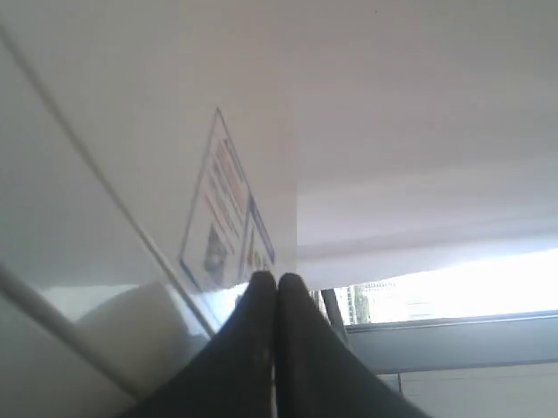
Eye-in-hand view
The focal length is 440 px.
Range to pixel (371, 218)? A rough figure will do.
46cm.

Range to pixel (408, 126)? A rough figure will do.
39cm.

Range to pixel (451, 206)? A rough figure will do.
45cm.

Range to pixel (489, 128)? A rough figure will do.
39cm.

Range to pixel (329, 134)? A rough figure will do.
39cm.

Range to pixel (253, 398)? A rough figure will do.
6cm.

